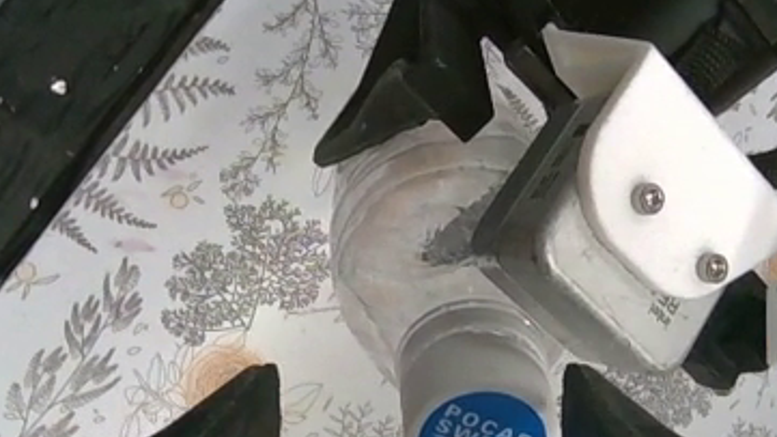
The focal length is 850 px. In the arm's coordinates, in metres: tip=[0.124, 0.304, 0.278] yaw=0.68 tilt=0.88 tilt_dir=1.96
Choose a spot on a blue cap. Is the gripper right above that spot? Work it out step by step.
Blue cap: at (481, 435)
Spot straight below the gripper: (241, 295)
Gap right in the image: about 0.014 m
Gap up in the image: about -0.011 m
Image right, in the arm's axes = (cos(yaw), sin(yaw)) = (cos(0.68), sin(0.68)) = (0.778, 0.629)
Image up, in the arm's axes = (-sin(yaw), cos(yaw)) = (-0.629, 0.778)
Move = gap right * image right + gap up * image up = 0.014 * (0.778, 0.629) + (-0.011) * (-0.629, 0.778) = (0.018, 0.000) m
Target = tip + move = (0.124, 0.304) + (0.018, 0.000) = (0.142, 0.304) m
Length of the move = sqrt(0.018^2 + 0.000^2) = 0.018 m
Lined up (within 0.02 m)? 0.018 < 0.02, so yes
